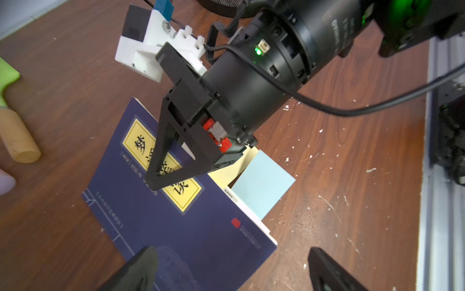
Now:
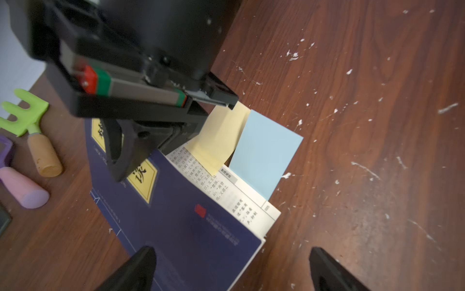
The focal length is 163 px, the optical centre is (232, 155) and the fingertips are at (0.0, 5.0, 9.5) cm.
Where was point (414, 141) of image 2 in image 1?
[353, 187]
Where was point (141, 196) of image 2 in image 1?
[176, 204]
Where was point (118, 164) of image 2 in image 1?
[167, 178]
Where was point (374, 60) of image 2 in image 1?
[335, 127]
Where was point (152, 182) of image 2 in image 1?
[193, 196]
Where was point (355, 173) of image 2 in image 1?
[320, 203]
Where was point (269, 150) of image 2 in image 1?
[268, 178]
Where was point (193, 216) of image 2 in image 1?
[227, 226]
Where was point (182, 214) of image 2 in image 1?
[217, 224]
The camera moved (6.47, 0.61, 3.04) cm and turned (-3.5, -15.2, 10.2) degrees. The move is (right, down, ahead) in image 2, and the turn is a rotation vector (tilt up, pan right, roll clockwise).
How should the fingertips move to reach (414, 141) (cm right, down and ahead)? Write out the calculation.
Same point in image 1: (353, 187)
Lens distortion: small
Without the rotation = (353, 187) rotated by (3.5, 15.2, -10.2) degrees = (442, 152)
Parallax in x = 442 - 414 = 28 px
Pixels from centre = 442 - 232 = 210 px
Depth = (focal length * move right - pixels from centre * move ahead) / parallax = (163 * 6.47 - 210 * 3.04) / 28 = (1054.61 - 638.4) / 28 = 416.21 / 28 = 14.9 cm
Right of the camera = (x - centre x) * depth / focal length = (414 - 232) * 14.9 / 163 = 16.6 cm
Down from the camera = (y - centre y) * depth / focal length = (141 - 155) * 14.9 / 163 = -1.3 cm
Offset = (right, down, depth) - fingertips = (16.6, -1.3, 14.9) - (0.0, 5.0, 9.5) = (16.6, -6.3, 5.4) cm
Between the fingers? no
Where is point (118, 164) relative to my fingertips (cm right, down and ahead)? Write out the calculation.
Same point in image 1: (167, 178)
Lens distortion: small
Without the rotation = (167, 178) rotated by (3.5, 15.2, -10.2) degrees = (217, 173)
Parallax in x = 217 - 118 = 99 px
Pixels from centre = 217 - 232 = -15 px
Depth = (focal length * move right - pixels from centre * move ahead) / parallax = (163 * 6.47 - (-15) * 3.04) / 99 = (1054.61 - (-45.6)) / 99 = 1100.21 / 99 = 11.1 cm
Right of the camera = (x - centre x) * depth / focal length = (118 - 232) * 11.1 / 163 = -7.8 cm
Down from the camera = (y - centre y) * depth / focal length = (164 - 155) * 11.1 / 163 = 0.6 cm
Offset = (right, down, depth) - fingertips = (-7.8, 0.6, 11.1) - (0.0, 5.0, 9.5) = (-7.8, -4.4, 1.6) cm
Between the fingers? no
